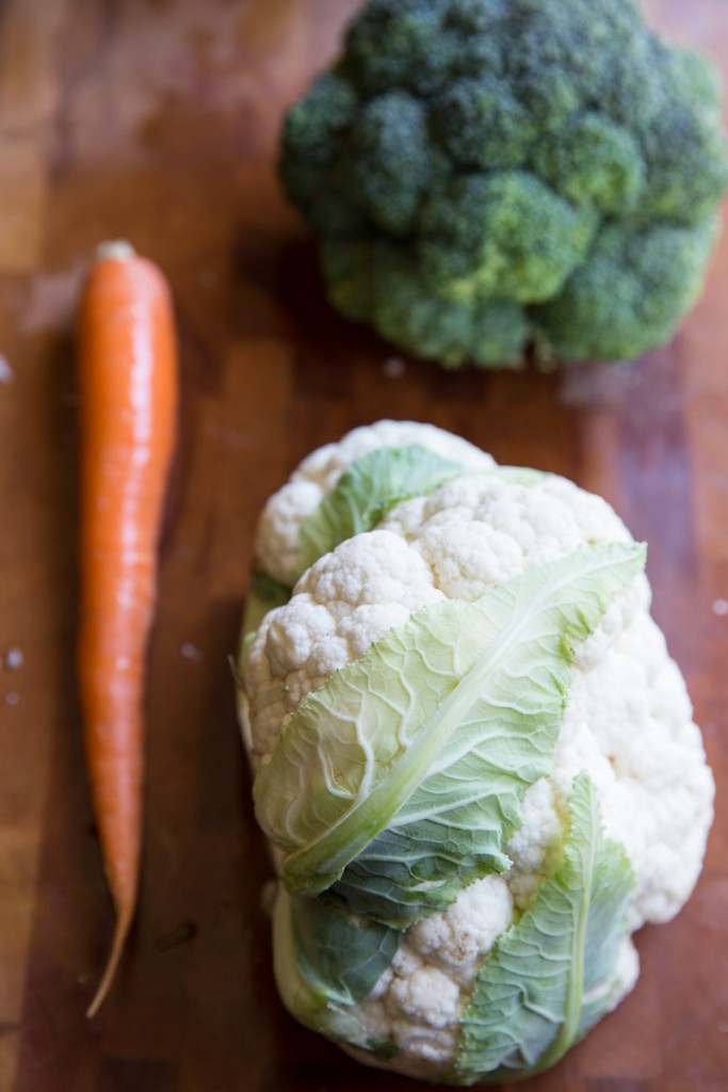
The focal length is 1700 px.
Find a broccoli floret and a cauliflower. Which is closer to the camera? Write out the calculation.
Broccoli floret: at (629, 289), depth ≈ 51.1 cm
Cauliflower: at (463, 755), depth ≈ 39.4 cm
Comparison: 39.4 < 51.1
Closer to the camera: cauliflower
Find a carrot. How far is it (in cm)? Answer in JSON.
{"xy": [122, 543], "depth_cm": 50.5}
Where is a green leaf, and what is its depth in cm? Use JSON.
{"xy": [434, 740], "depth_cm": 39.1}
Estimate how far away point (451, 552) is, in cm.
41.7
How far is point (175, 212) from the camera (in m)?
0.556
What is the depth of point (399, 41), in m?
0.499
